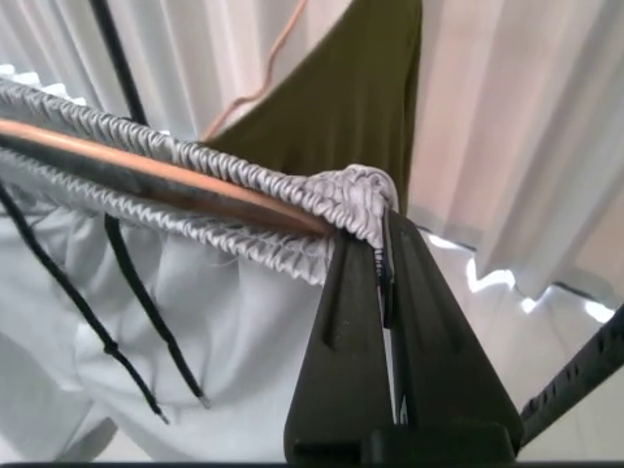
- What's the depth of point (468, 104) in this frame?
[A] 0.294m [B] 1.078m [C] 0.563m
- [B] 1.078m
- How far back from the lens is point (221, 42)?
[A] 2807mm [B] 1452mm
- [B] 1452mm
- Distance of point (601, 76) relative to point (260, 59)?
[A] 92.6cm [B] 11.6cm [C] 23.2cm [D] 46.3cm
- [A] 92.6cm
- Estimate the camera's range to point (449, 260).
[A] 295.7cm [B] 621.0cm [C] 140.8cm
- [C] 140.8cm
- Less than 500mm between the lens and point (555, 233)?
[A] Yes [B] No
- [B] No
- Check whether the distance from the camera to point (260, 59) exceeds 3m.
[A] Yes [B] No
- [B] No
